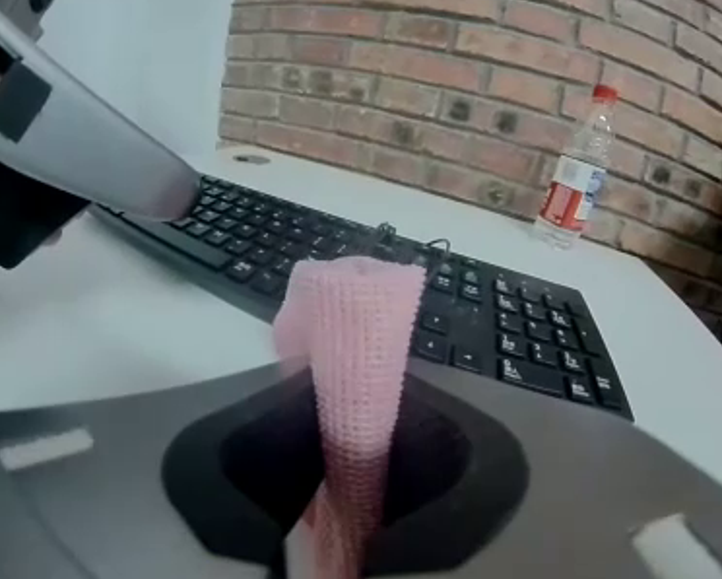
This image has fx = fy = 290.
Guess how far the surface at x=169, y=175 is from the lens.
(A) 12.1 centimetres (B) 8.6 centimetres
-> B
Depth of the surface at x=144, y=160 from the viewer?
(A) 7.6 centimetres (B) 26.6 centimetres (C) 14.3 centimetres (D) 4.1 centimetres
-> A
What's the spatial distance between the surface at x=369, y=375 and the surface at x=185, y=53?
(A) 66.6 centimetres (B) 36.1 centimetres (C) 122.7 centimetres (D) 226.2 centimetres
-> A
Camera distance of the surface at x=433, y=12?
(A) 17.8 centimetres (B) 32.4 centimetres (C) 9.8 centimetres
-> B
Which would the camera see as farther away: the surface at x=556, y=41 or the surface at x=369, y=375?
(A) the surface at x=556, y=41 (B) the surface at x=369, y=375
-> A
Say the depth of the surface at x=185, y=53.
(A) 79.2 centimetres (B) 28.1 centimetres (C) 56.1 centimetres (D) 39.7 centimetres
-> D
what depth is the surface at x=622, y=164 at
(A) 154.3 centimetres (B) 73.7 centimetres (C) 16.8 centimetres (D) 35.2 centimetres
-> D
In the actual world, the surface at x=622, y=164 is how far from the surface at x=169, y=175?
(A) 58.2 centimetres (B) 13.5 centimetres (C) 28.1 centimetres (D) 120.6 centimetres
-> A
